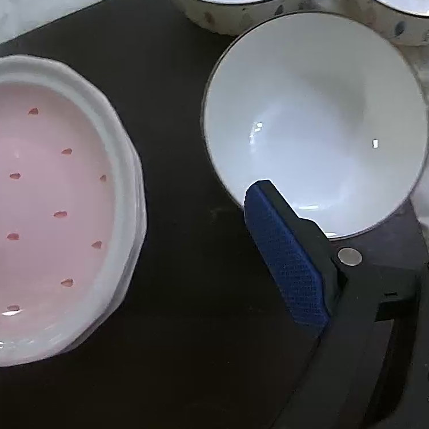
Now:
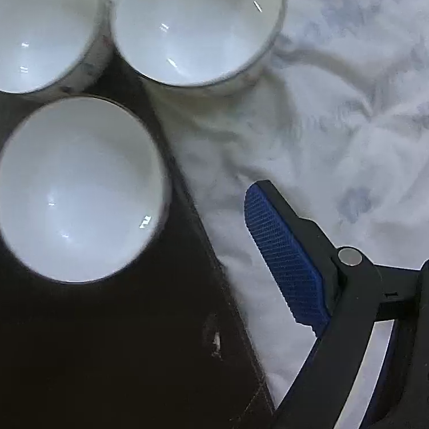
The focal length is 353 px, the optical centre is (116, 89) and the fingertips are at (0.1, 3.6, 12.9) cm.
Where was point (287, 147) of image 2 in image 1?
out of view
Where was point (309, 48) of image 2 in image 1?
out of view
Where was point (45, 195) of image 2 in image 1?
[256, 118]
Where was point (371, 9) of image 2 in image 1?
out of view
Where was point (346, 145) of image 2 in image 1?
out of view
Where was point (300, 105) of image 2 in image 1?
out of view
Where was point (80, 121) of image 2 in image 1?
[313, 43]
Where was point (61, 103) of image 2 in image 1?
[299, 16]
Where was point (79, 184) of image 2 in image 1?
[299, 111]
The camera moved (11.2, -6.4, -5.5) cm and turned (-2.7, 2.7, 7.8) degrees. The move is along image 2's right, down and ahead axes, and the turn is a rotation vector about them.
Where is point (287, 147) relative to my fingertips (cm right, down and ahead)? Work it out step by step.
In image 1: out of view, so can't triangulate
Depth ≈ 19.1 cm
Right of the camera ≈ 10.2 cm
Down from the camera ≈ 3.5 cm
From the fingertips = (right, down, depth) − fingertips = (10.2, 3.5, 19.1) − (0.1, 3.6, 12.9) = (10.1, -0.1, 6.2) cm
Is that point where the fingertips would close? no
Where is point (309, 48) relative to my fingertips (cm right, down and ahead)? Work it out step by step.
In image 1: out of view, so can't triangulate
Depth ≈ 20.6 cm
Right of the camera ≈ 12.7 cm
Down from the camera ≈ -2.7 cm
From the fingertips = (right, down, depth) − fingertips = (12.7, -2.7, 20.6) − (0.1, 3.6, 12.9) = (12.6, -6.3, 7.7) cm
Is that point where the fingertips would close? no
